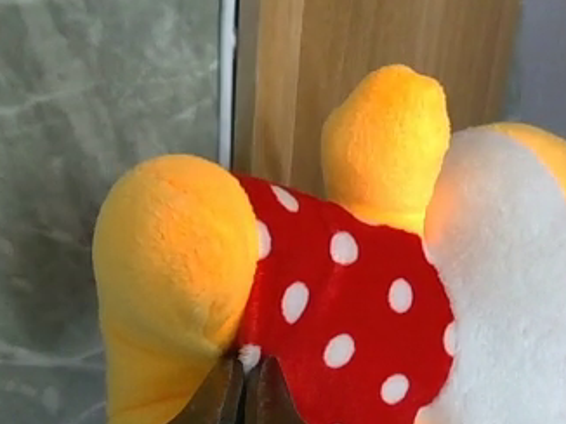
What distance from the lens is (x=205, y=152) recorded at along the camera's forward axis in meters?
0.22

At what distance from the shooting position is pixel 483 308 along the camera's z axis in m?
0.17

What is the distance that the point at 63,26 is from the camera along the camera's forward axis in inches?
6.82

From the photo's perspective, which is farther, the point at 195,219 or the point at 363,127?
the point at 363,127

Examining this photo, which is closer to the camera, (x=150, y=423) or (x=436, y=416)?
(x=150, y=423)

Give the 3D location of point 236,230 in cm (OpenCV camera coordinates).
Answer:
(-0.9, 0.4, 13.1)

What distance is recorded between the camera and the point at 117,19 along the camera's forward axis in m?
0.18

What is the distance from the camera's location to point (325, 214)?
0.16 metres

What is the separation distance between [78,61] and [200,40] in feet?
0.14

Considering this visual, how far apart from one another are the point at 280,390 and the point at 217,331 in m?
0.02

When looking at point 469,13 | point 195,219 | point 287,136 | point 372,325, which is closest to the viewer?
point 195,219

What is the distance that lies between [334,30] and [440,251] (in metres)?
0.10

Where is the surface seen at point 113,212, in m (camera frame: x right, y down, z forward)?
(-0.032, 0.000, 0.129)

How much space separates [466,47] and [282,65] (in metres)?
0.13

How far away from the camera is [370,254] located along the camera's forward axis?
159mm

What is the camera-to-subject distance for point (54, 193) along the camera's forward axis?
182 millimetres

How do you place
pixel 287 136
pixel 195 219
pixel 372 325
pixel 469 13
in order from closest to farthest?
pixel 195 219 → pixel 372 325 → pixel 287 136 → pixel 469 13

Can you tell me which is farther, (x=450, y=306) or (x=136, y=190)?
(x=450, y=306)

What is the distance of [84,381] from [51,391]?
0.037 ft

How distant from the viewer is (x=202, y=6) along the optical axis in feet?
0.68

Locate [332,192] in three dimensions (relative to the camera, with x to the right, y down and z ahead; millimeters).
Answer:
(13, -5, 177)

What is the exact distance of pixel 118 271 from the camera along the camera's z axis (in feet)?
0.42
